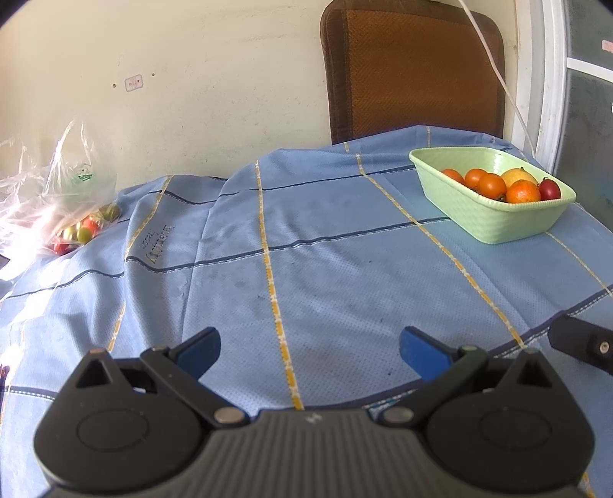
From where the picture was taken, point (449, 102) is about 41.5 centimetres away.
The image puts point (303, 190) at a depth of 37.4 centimetres.
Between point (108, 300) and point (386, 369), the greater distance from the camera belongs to point (108, 300).
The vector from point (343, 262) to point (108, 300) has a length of 22.3 centimetres.
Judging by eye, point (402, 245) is 25.0 centimetres from the camera.
